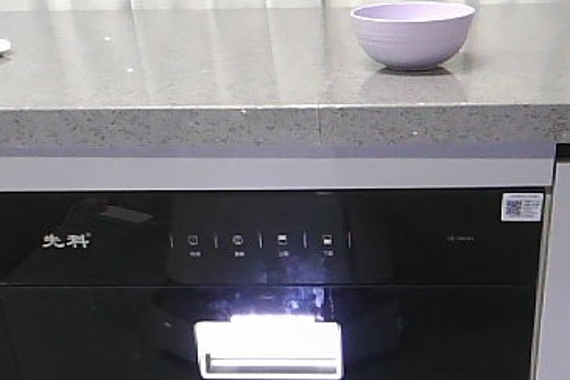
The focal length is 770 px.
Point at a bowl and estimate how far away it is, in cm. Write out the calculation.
Pixel: (410, 36)
Endpoints: (357, 35), (466, 35)
Span in pixels = 466 - 357 = 109 px
Real span ~ 11.5 cm
Distance = focal length * real span / span in pixels = 770 * 11.5 / 109 = 81.2 cm
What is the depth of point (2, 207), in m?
0.818
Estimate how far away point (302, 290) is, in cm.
84.7
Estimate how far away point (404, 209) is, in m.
0.796
